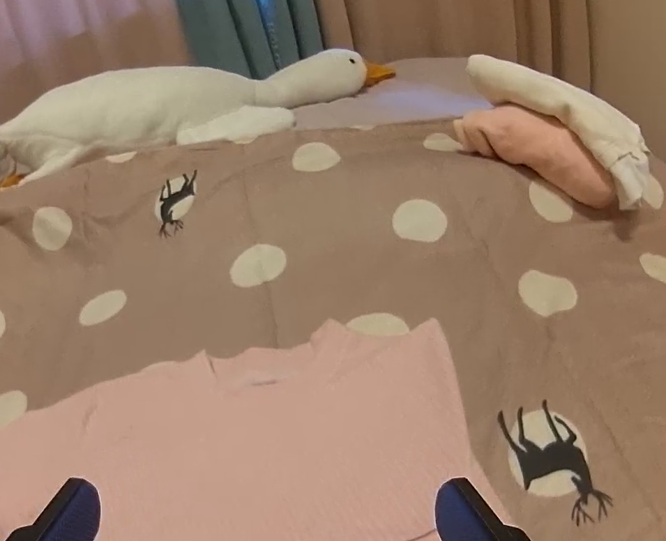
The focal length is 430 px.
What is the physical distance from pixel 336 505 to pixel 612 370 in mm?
266

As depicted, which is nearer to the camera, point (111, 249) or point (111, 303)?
point (111, 303)

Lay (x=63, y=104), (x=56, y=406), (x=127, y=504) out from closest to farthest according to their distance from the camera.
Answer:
1. (x=127, y=504)
2. (x=56, y=406)
3. (x=63, y=104)

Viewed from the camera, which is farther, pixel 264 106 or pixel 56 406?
pixel 264 106

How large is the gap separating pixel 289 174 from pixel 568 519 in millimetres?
502

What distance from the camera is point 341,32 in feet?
3.75

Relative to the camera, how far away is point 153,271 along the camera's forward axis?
517 mm

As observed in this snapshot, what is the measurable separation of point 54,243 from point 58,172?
13.8 centimetres

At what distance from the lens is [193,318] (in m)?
0.44

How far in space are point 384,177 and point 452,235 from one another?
0.12 metres

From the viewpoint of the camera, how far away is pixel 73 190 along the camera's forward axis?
1.850 ft

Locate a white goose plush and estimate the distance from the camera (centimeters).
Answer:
(176,99), 69.5 centimeters

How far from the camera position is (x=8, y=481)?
0.887 feet

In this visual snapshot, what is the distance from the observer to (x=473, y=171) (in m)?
0.55

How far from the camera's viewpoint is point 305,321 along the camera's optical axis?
16.26 inches

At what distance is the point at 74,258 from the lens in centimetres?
53.7

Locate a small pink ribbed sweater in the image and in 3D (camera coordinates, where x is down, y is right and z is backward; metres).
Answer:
(245,440), at (0.125, -0.064, -0.297)

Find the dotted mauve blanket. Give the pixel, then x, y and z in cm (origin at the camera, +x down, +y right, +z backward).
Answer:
[342, 247], at (-2.7, 1.2, -50.5)

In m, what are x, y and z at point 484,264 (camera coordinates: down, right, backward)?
(-0.012, 0.166, -0.454)

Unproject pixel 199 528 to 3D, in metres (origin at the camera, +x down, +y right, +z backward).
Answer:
(0.168, -0.086, -0.236)
